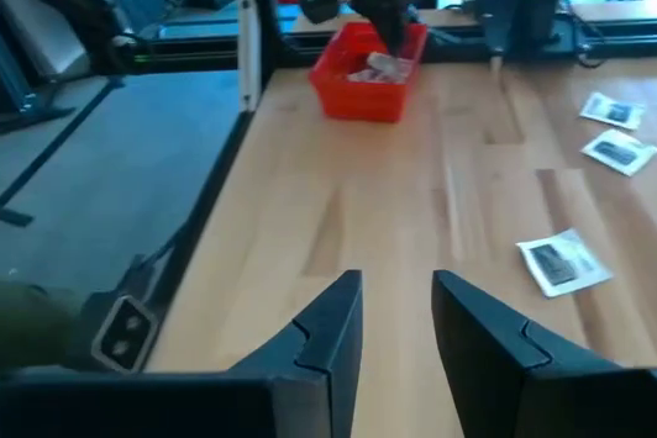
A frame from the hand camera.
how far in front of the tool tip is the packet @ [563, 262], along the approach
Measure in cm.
20
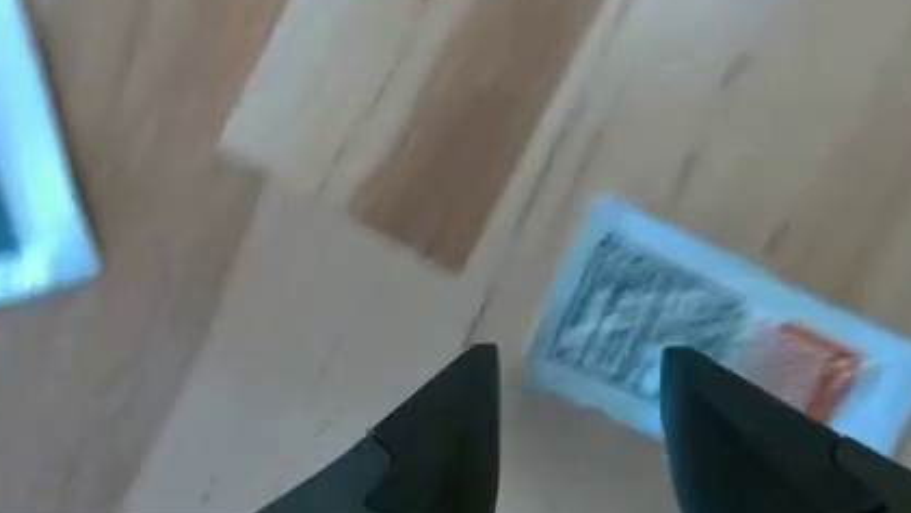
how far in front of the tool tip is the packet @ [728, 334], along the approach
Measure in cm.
1
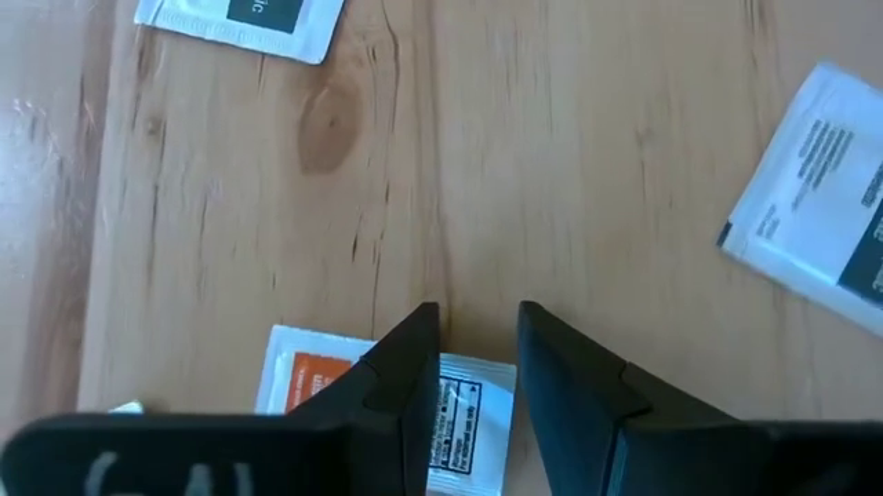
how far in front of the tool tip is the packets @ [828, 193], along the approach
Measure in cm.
1
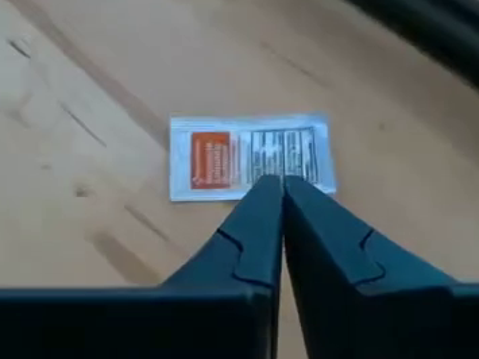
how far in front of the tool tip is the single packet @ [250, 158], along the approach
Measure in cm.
5
